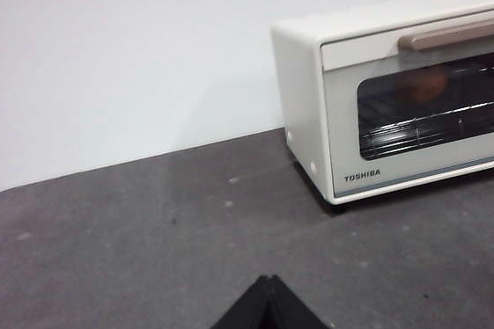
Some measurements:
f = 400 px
distance from fingertips to the beige door handle ... 33 cm.
